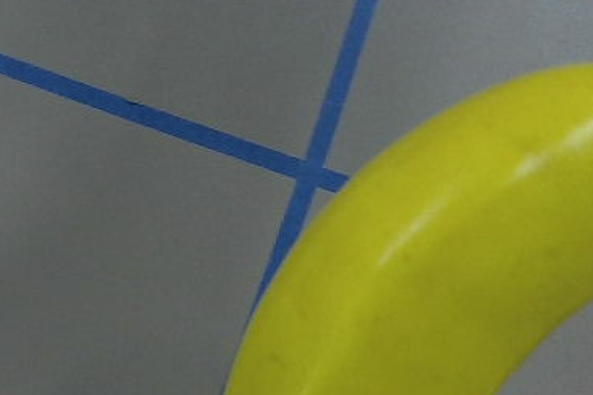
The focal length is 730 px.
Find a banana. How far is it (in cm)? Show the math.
Position in the image: (539, 191)
Endpoints: (316, 218), (504, 376)
Span in pixels = sqrt((504 - 316)^2 + (376 - 218)^2) = 246 px
Physical span ≈ 3.6 cm
Distance = focal length * physical span / span in pixels = 730 * 3.6 / 246 = 10.7 cm
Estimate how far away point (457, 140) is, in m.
0.11
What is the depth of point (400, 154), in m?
0.12
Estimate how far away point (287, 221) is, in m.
0.36
